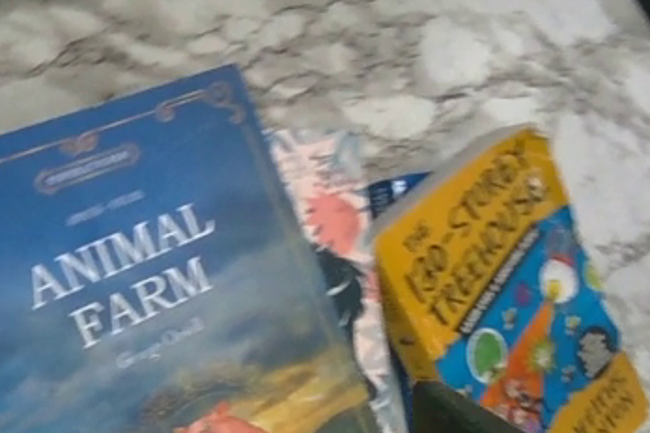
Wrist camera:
From the hand's current position, the book at <103, 262> is to the left.
Measured at the fingertips, my distance to the cover at <499, 314> is 27.4 cm.
